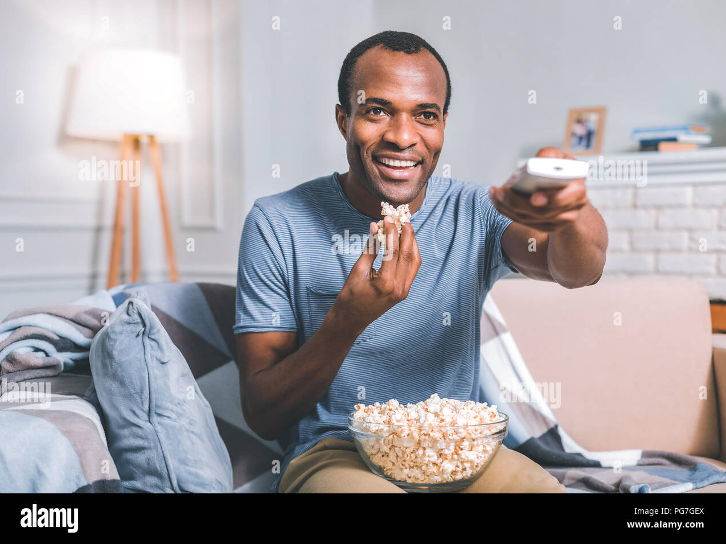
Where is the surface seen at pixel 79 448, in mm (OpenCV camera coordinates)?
(-368, 230, 835)

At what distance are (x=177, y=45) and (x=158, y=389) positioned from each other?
2.19 metres

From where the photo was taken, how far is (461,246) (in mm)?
1167

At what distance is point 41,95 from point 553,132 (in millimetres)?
2064

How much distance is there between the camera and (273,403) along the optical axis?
106cm

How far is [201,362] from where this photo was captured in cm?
128

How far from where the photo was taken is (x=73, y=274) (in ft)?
8.49

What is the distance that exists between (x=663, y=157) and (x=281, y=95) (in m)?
1.59

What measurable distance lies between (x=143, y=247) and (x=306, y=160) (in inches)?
32.9

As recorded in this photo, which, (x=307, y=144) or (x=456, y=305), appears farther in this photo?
(x=307, y=144)

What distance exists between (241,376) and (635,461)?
0.86 meters

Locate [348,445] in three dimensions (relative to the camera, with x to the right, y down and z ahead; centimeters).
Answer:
(-2, 28, 104)

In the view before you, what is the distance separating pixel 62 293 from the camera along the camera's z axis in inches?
101

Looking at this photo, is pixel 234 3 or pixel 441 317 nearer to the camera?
pixel 441 317

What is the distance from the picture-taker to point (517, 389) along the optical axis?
1.43 metres

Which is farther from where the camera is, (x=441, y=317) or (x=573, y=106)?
(x=573, y=106)

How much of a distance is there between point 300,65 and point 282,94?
0.61 feet

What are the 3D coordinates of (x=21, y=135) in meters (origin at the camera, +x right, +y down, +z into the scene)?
(-1.27, -0.51, 2.40)

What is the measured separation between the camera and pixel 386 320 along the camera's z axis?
3.66ft

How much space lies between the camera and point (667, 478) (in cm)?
124

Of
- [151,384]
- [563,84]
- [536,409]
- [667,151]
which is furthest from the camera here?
[563,84]

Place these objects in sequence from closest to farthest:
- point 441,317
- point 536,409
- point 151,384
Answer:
point 151,384 < point 441,317 < point 536,409

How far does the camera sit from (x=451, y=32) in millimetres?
2948
